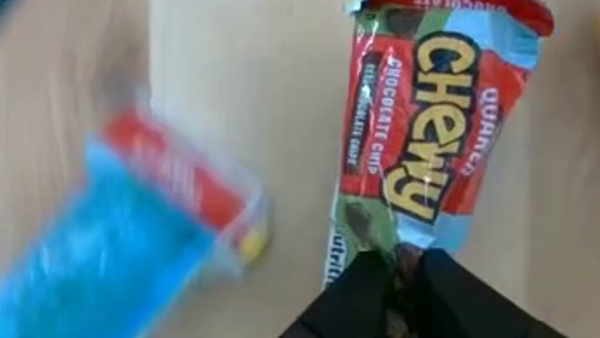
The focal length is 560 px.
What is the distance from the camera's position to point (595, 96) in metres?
0.134

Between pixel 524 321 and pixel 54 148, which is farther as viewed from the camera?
pixel 54 148

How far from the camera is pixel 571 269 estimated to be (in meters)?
0.133

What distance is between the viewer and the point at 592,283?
0.436 feet

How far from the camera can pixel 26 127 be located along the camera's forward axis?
5.50 inches

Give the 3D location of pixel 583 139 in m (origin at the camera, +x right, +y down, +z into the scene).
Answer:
(0.071, -0.007, 0.134)

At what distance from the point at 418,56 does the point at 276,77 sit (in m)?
0.046

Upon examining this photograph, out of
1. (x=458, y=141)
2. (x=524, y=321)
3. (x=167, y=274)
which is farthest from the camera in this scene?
(x=167, y=274)

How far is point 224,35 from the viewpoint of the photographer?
0.138m

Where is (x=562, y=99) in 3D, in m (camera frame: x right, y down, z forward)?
(0.065, -0.017, 0.134)

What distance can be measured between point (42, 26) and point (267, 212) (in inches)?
2.73

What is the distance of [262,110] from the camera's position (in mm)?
137

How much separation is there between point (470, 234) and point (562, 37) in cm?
5.4

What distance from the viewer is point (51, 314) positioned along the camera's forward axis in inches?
4.62

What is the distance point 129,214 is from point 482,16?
8.1cm

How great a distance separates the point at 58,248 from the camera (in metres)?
0.121

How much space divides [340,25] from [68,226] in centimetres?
7.6

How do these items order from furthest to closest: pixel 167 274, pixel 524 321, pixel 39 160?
1. pixel 39 160
2. pixel 167 274
3. pixel 524 321

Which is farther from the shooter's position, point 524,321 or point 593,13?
point 593,13

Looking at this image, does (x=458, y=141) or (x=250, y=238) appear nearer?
(x=458, y=141)

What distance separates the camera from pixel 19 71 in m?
0.140

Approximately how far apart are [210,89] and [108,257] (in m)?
0.046

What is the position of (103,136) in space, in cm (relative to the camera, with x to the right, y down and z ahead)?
(-4.6, -0.8, 13.7)
